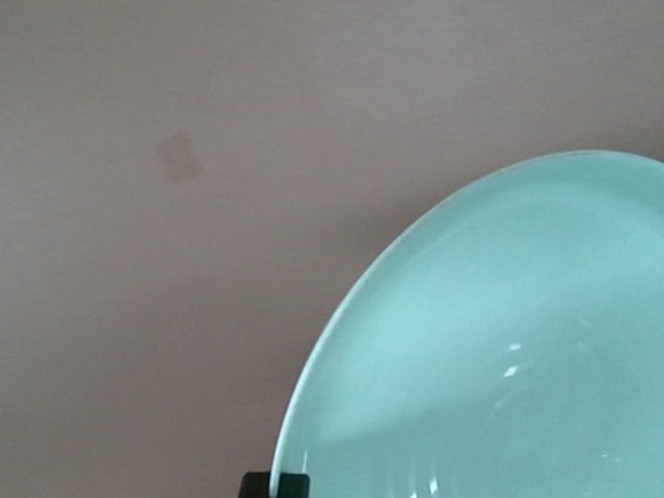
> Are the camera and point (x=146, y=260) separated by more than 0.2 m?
yep
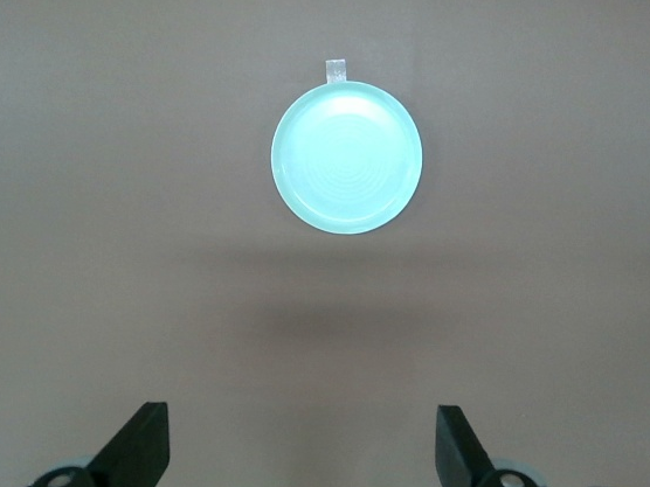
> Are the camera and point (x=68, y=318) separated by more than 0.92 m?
nope
